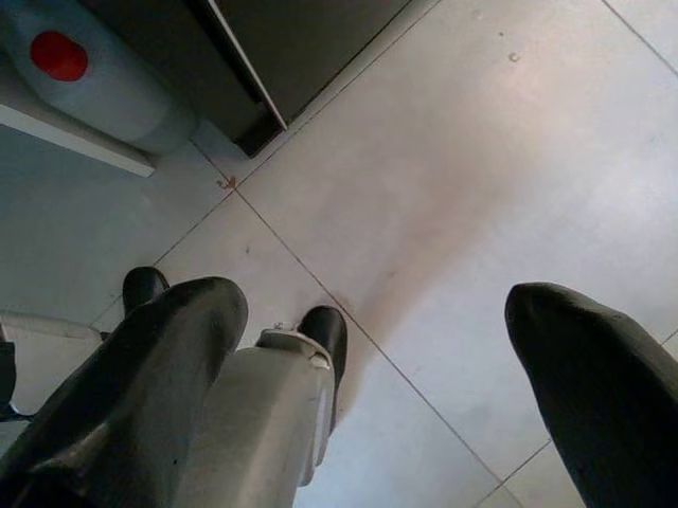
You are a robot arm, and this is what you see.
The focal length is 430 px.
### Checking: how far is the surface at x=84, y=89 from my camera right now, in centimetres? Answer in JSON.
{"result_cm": 44.4}

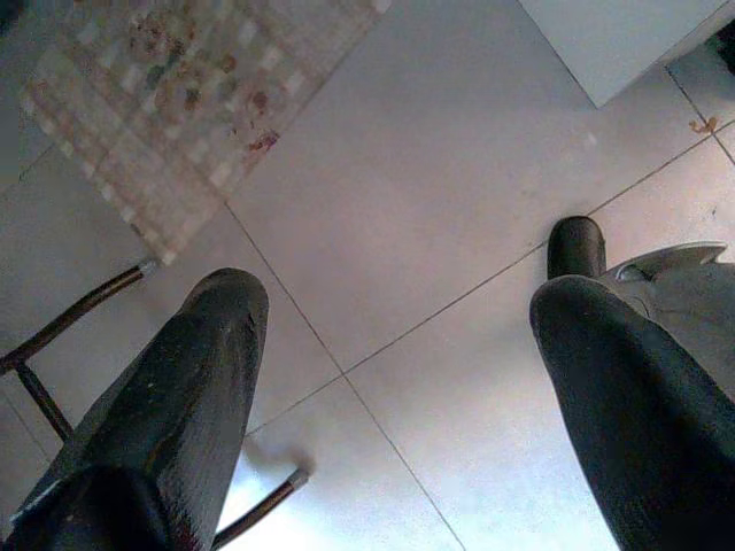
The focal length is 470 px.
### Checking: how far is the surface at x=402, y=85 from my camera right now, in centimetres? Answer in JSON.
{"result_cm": 63.8}

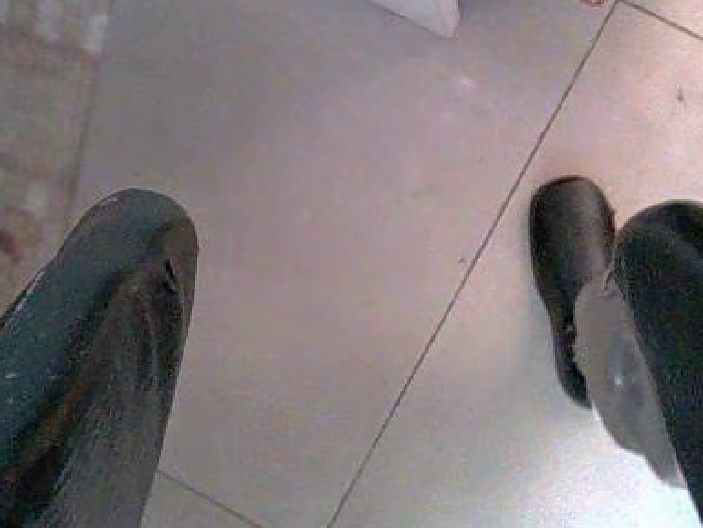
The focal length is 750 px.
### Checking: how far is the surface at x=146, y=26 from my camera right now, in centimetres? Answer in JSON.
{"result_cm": 65.2}

